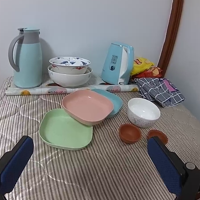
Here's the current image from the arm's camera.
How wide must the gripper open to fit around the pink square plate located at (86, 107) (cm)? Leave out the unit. 14.0
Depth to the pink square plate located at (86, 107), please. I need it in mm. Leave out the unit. 434
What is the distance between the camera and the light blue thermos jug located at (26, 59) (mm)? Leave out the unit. 461
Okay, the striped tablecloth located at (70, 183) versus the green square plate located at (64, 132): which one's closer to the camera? striped tablecloth
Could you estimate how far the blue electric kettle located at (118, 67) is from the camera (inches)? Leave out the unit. 24.1
